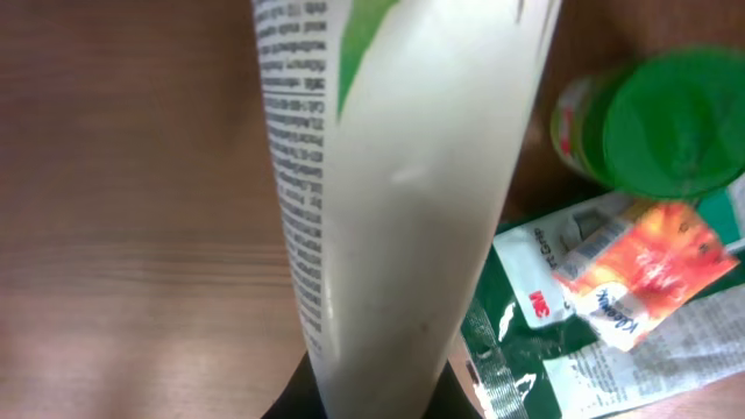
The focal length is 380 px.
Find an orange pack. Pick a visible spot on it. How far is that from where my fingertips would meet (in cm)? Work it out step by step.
Where the fingertips would meet: pixel (368, 346), depth ≈ 9.5 cm
Orange pack: pixel (643, 265), depth ≈ 19.5 cm
Ahead = object depth - fingertip depth = 19.5 - 9.5 = 10.0 cm
Right of the fingertips ≈ 14.3 cm
Down from the fingertips ≈ -0.5 cm
Straight-line distance = sqrt(ahead^2 + right^2 + down^2) = sqrt(10.0^2 + 14.3^2 + (-0.5)^2) = 17.5 cm
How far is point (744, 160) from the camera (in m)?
0.160
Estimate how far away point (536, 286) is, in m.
0.233
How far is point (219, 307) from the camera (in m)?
0.329
